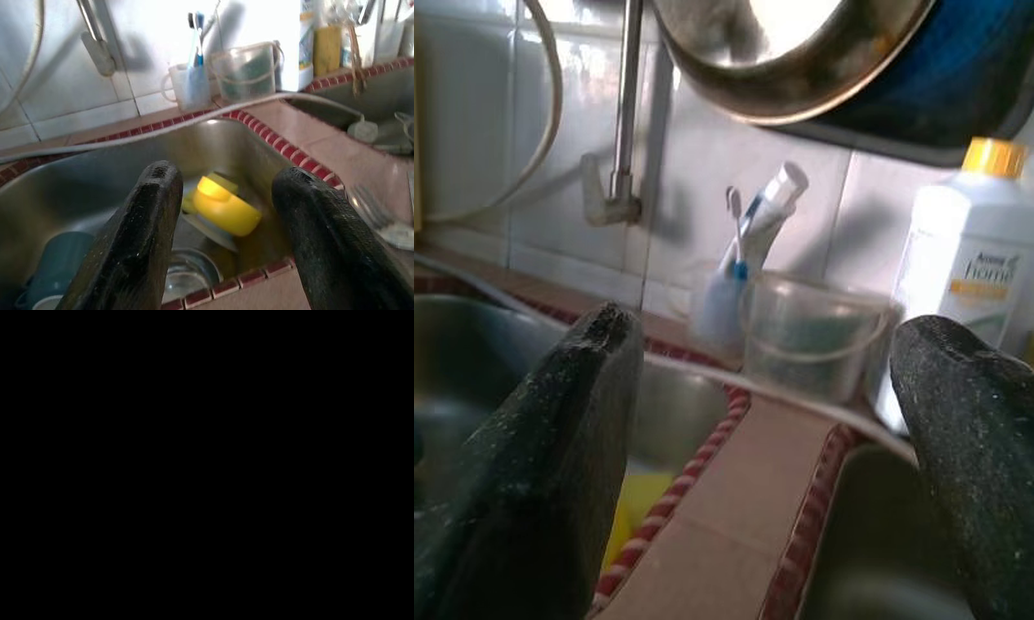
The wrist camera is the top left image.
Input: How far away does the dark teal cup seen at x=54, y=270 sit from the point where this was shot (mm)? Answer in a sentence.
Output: The dark teal cup seen at x=54, y=270 sits 326 mm from the camera.
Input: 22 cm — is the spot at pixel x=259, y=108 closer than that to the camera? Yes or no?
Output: no
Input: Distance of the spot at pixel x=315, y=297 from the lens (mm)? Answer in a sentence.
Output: From the viewpoint of this photo, the spot at pixel x=315, y=297 is 72 mm away.
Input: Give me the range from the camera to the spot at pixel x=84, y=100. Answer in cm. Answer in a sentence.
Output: In this image, the depth of the spot at pixel x=84, y=100 is roughly 48.5 cm.
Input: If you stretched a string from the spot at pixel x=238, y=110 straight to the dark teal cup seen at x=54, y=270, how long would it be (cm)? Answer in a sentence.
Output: Taking depth into account, the spot at pixel x=238, y=110 and the dark teal cup seen at x=54, y=270 are 35.6 cm apart.
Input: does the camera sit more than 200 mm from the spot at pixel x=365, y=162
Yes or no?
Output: yes
